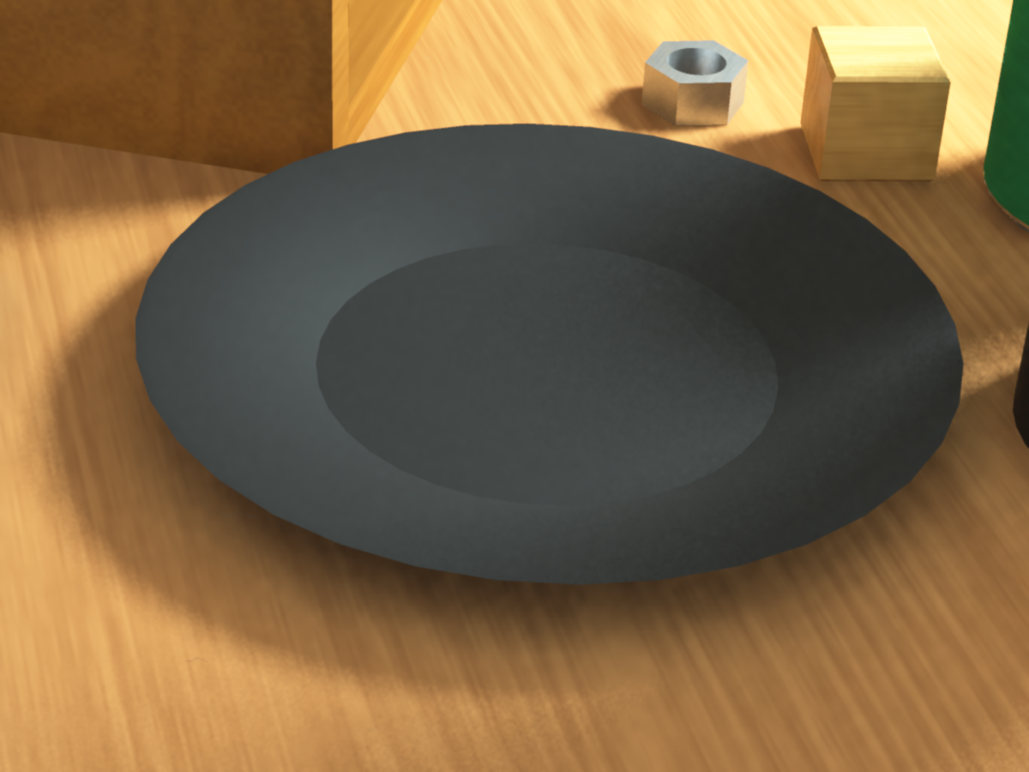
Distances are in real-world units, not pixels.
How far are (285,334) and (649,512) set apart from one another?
0.10 m

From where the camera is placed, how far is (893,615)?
489mm

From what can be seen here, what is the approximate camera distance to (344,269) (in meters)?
0.58

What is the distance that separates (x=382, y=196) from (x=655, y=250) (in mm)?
70

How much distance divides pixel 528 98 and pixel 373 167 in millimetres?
80

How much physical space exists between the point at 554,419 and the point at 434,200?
3.57 inches

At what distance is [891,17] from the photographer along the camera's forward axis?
2.367 feet

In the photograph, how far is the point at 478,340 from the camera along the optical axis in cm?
55.9

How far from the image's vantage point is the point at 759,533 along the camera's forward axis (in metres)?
0.49

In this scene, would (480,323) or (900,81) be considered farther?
(900,81)

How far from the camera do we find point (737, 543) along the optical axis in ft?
1.58

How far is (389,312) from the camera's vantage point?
22.34 inches

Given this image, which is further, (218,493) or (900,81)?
(900,81)

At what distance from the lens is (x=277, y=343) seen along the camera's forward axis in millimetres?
548

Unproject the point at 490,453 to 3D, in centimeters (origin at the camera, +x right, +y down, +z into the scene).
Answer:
(-0.5, 1.5, 52.2)

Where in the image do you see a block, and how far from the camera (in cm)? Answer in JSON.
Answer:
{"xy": [874, 103], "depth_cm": 62.3}

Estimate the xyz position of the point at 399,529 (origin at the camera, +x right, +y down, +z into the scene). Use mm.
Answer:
(-24, 29, 483)

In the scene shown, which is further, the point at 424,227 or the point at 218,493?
the point at 424,227
